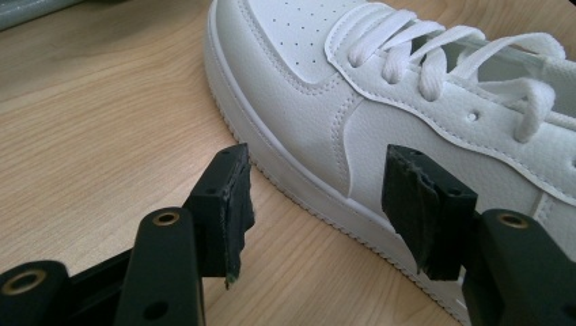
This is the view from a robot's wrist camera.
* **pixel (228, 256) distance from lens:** 7.7 cm
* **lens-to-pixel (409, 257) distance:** 14.1 cm
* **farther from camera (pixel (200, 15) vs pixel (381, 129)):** pixel (200, 15)
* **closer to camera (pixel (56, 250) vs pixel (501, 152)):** pixel (501, 152)
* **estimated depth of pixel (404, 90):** 11.5 cm
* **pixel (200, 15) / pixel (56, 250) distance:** 16.1 cm
